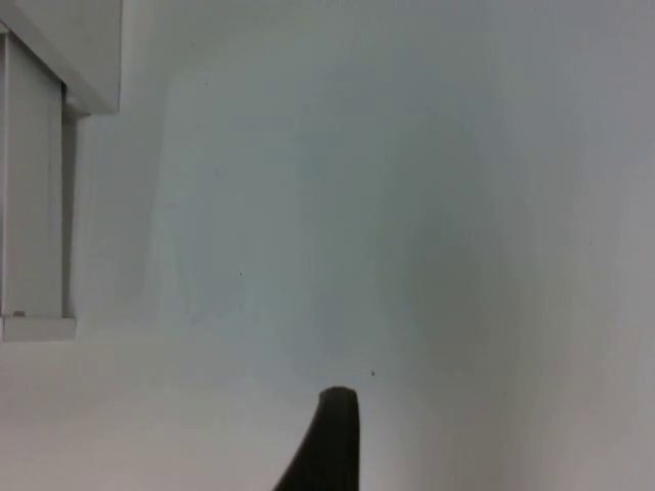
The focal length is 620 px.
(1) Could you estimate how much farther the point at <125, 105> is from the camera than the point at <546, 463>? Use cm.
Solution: 7.8 centimetres
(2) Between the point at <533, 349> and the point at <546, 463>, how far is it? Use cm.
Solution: 6.2 centimetres
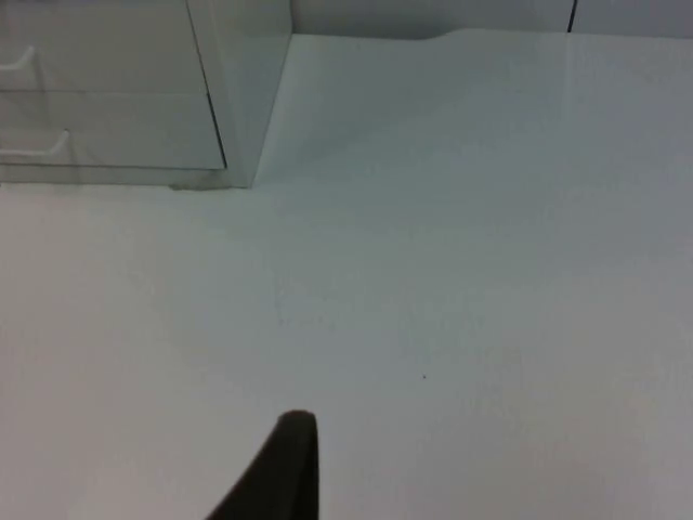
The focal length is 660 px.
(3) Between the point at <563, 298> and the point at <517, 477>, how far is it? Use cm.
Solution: 14.6 centimetres
